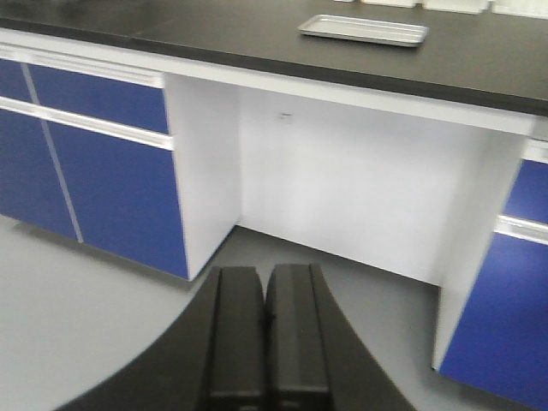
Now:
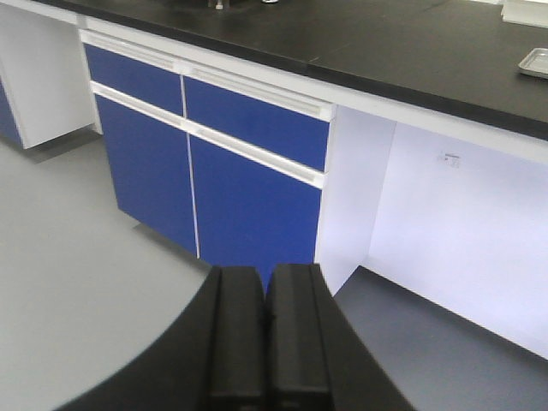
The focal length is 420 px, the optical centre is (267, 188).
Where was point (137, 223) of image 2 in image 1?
[16, 222]
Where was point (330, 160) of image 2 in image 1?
[174, 123]
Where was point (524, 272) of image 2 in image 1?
[356, 200]
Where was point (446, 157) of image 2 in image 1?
[282, 116]
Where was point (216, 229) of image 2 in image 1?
[90, 210]
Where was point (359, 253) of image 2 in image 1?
[232, 214]
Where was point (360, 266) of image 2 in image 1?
[236, 226]
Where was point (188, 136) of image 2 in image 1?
[44, 122]
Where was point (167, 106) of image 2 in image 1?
[16, 96]
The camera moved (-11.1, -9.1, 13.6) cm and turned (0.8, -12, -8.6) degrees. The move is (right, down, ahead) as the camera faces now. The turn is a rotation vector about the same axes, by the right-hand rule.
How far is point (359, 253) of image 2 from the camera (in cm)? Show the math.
Match in image 1: (232, 214)
Lens distortion: small
Corrected for the turn = (232, 214) rotated by (-0.8, 12, 8.6) degrees = (316, 221)
Disparity in x = 316 - 359 = -43 px
Pixels from centre = 316 - 267 = 49 px
Depth = (focal length * move right - pixels from centre * move ahead) / disparity = (420 * (-11.1) - 49 * 13.6) / (-43) = (-4662 - 666.4) / (-43) = -5328.4 / (-43) = 123.9 cm
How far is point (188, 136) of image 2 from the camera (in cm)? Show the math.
Match in image 1: (44, 122)
Lens distortion: small
Corrected for the turn = (44, 122) rotated by (-0.8, 12, 8.6) degrees = (157, 109)
Disparity in x = 157 - 188 = -31 px
Pixels from centre = 157 - 267 = -110 px
Depth = (focal length * move right - pixels from centre * move ahead) / disparity = (420 * (-11.1) - (-110) * 13.6) / (-31) = (-4662 - (-1496)) / (-31) = -3166 / (-31) = 102.1 cm
